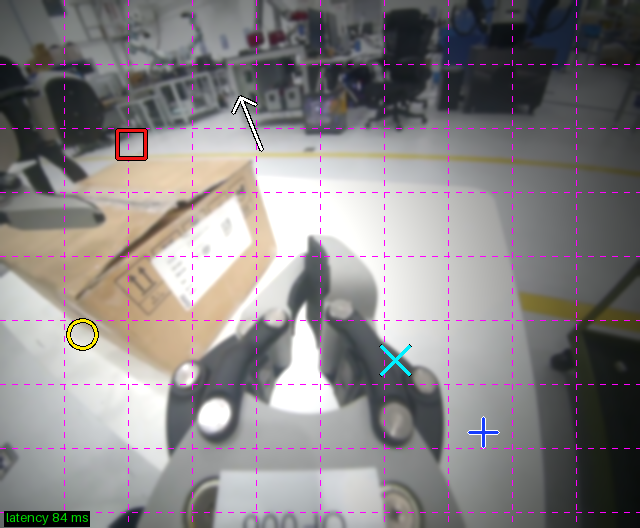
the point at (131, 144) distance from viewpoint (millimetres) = 3643
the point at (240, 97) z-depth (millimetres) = 3229
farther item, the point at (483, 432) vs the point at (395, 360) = point at (483, 432)
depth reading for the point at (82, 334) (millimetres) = 347
